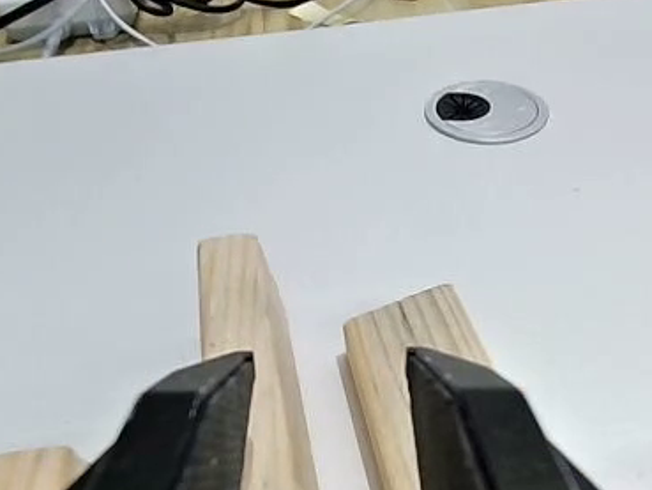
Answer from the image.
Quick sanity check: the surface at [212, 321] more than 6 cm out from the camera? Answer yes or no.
Yes
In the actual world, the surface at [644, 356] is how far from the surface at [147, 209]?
Best guess: 19.3 cm.
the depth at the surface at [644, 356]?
I'd estimate 16.0 cm.
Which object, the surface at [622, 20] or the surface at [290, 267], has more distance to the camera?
The surface at [622, 20] is more distant.
